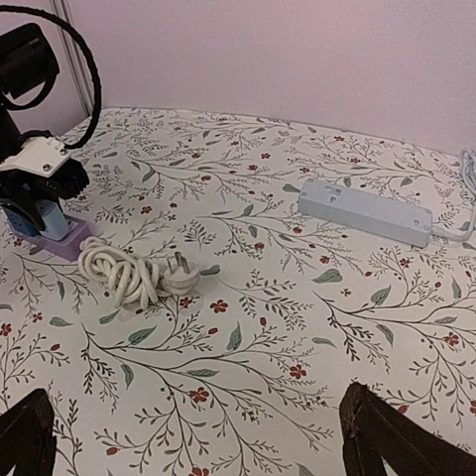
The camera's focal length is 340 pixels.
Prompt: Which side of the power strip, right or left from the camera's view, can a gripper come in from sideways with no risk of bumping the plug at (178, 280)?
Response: Right

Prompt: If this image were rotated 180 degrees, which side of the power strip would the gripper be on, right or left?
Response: Right

